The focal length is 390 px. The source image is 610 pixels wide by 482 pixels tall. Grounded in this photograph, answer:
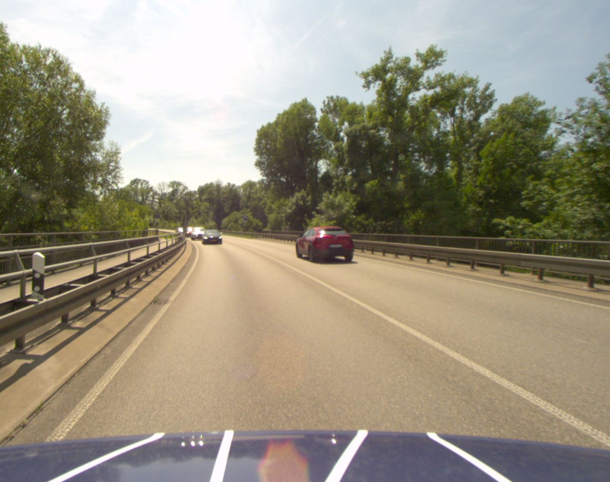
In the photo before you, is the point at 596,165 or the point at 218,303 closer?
the point at 218,303

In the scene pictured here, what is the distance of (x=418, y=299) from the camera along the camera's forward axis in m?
9.50

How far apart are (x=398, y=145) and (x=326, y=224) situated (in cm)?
2189

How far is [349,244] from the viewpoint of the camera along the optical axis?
49.8 ft

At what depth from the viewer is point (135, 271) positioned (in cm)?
859

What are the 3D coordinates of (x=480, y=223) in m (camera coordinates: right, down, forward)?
(25.57, -2.75, 66.14)

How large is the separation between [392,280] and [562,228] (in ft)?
50.6

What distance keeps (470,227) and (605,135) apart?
43847 mm

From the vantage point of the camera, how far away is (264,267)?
55.2 feet

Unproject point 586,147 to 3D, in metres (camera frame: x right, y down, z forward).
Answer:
(15.54, -5.32, 25.94)

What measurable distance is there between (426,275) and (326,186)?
5932 centimetres

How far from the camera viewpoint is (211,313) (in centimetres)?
771

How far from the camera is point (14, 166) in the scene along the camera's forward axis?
54.8 feet

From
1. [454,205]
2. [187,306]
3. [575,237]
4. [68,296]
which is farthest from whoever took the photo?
[454,205]

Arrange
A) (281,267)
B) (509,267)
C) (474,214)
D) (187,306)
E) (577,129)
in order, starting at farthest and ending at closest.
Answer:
(474,214) > (577,129) > (281,267) > (509,267) > (187,306)

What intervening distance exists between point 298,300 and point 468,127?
7757 centimetres

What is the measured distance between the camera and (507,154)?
6301 centimetres

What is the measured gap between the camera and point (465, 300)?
9.49 meters

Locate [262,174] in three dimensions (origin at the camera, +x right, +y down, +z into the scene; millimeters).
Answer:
(-8963, -13154, 77715)

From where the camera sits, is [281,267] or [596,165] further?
[596,165]

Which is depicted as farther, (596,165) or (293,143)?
(293,143)

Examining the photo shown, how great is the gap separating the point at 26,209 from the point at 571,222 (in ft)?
88.9

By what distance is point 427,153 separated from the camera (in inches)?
2290
